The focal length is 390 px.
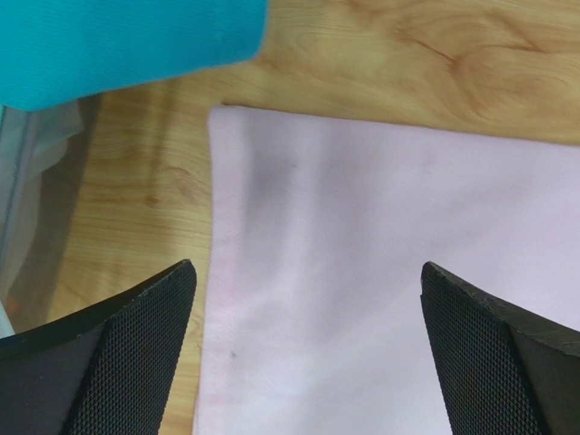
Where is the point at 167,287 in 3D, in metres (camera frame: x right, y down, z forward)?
(-0.038, 0.021, 0.122)

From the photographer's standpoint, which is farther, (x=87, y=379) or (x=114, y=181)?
(x=114, y=181)

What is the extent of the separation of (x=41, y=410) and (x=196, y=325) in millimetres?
172

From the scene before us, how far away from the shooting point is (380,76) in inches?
7.93

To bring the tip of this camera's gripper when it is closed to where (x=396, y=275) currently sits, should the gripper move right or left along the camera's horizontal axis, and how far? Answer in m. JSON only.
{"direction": "right", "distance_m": 0.054}

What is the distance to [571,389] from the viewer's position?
61 millimetres

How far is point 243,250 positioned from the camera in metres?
0.224

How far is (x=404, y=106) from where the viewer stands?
0.203 meters

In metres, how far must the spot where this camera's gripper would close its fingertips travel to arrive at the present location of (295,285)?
0.079

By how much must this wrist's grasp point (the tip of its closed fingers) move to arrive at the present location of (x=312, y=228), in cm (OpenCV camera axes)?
(0.6, -1.4, 7.0)

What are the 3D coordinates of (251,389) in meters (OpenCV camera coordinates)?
(-0.023, 0.105, 0.239)

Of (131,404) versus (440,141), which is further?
(440,141)

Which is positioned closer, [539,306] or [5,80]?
[5,80]

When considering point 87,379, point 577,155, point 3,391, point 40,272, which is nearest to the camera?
point 3,391

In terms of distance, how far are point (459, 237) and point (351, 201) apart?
63 mm

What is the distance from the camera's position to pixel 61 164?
223 millimetres

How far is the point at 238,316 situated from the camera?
231mm

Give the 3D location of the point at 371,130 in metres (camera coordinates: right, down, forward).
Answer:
(0.044, -0.046, 0.207)

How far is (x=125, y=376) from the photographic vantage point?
9.5cm

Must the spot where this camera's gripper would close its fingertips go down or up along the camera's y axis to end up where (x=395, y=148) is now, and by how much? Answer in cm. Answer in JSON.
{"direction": "up", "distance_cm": 5.7}

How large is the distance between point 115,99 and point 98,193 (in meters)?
0.053

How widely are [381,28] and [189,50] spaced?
0.371 feet

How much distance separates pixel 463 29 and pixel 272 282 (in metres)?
0.168

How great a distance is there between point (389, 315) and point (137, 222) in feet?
0.504

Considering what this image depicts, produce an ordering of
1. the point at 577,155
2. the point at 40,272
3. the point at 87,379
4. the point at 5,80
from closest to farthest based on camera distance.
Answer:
the point at 87,379
the point at 5,80
the point at 577,155
the point at 40,272

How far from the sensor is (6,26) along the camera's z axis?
0.363 ft

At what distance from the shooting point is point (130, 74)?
128mm
